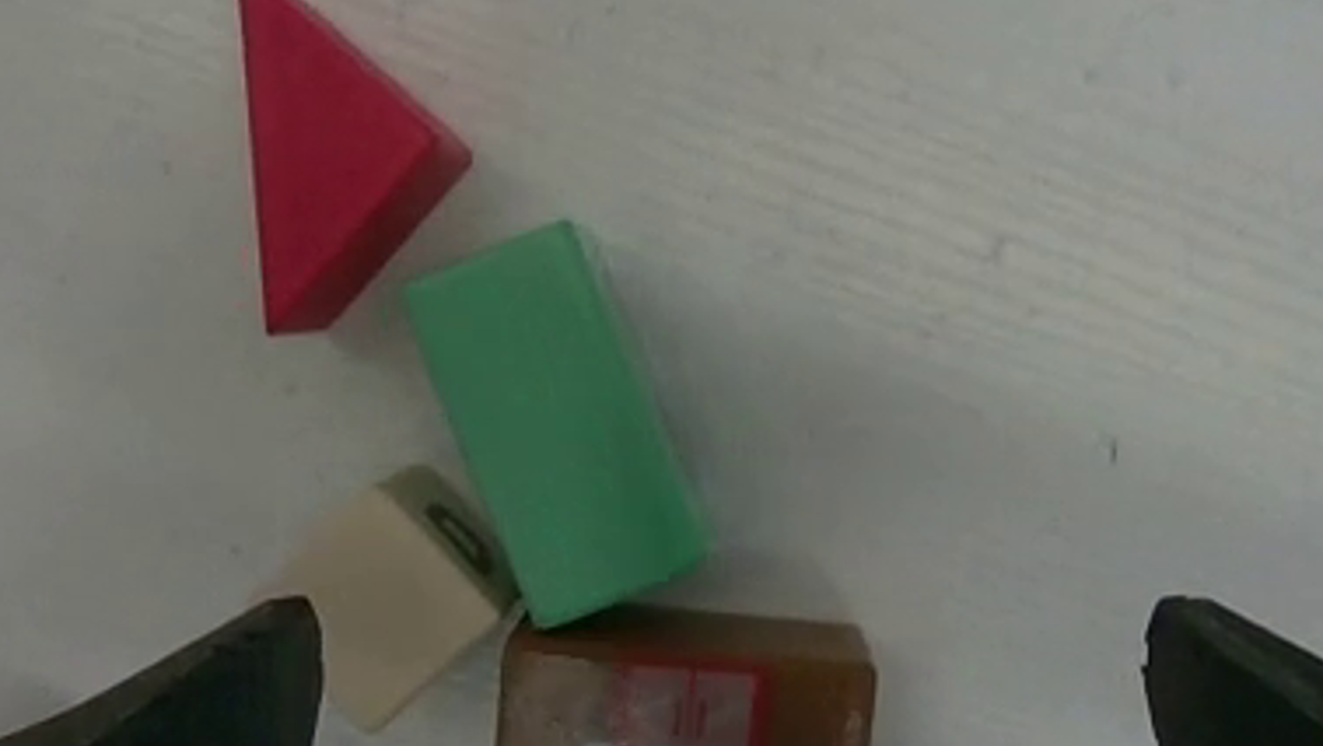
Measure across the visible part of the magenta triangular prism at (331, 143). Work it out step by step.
Physical size: about 3.0 cm
Opposite edges: (250, 150), (452, 134)
Size in pixels = sqrt((452 - 250)^2 + (150 - 134)^2) = 203 px
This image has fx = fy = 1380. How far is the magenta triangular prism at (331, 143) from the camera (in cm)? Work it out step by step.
Distance from the camera = focal length * physical size / size in pixels = 1380 * 3.0 / 203 = 20.4 cm
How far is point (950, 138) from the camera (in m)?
0.234
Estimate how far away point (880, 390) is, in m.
0.239
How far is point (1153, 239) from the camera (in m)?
0.236
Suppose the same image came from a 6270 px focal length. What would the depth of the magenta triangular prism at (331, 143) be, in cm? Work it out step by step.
Distance from the camera = focal length * physical size / size in pixels = 6270 * 3.0 / 203 = 92.7 cm
